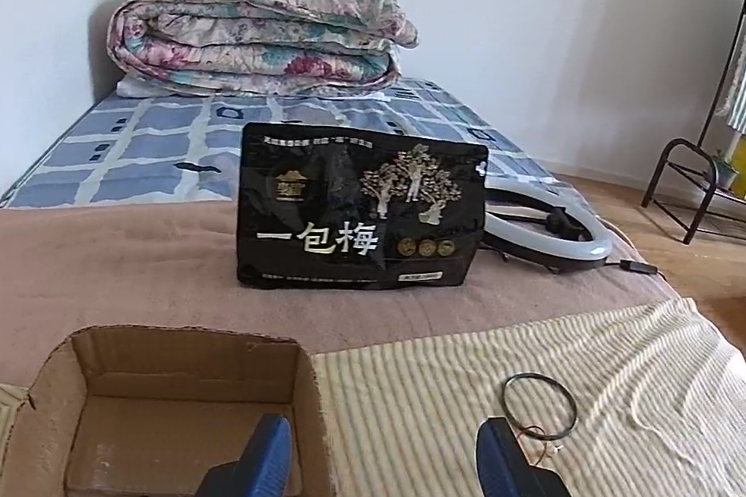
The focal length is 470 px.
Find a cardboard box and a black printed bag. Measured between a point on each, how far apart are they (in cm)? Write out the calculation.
Cardboard box: pixel (135, 410), depth: about 28.9 cm
Black printed bag: pixel (338, 207), depth: about 41.7 cm
Offset in the image plane: about 20.9 cm
Depth offset = 41.7 - 28.9 = 12.8 cm
Distance = sqrt(offset in the image plane^2 + depth offset^2) = sqrt(20.9^2 + 12.8^2) = 24.5 cm
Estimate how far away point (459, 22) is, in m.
1.442
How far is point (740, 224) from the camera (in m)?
2.130
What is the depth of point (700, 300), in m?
1.305
